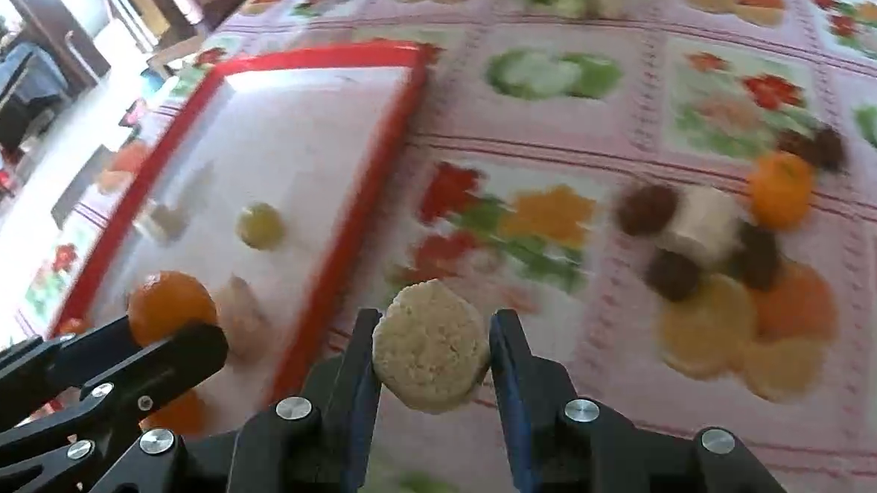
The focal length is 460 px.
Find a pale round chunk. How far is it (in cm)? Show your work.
Pixel: (429, 341)
Edges: (384, 314), (477, 383)
Size in the image = sqrt((477 - 384)^2 + (383 - 314)^2) = 116 px
Physical size ≈ 2.6 cm
Depth = focal length * physical size / size in the image = 460 * 2.6 / 116 = 10.3 cm
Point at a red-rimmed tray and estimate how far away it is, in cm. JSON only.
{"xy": [305, 133], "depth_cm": 29.4}
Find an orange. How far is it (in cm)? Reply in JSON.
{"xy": [168, 301], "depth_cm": 13.3}
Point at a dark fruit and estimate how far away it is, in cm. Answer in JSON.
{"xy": [648, 207], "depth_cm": 17.8}
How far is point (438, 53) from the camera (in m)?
0.31
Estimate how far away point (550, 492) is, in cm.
6.6
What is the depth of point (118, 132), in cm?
214.0
